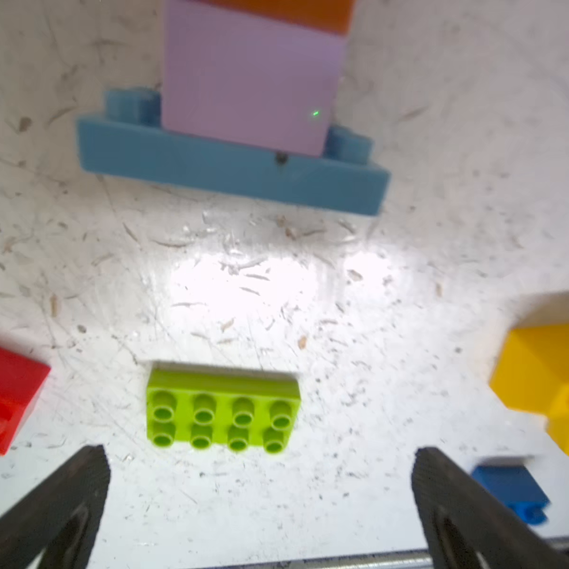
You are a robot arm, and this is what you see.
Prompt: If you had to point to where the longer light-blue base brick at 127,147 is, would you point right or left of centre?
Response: left

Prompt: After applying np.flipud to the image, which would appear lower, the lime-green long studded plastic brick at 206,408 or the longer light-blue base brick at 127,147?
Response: the longer light-blue base brick

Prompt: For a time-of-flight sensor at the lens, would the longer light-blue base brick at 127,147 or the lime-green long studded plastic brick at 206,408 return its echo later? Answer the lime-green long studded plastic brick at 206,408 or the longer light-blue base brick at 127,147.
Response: the lime-green long studded plastic brick

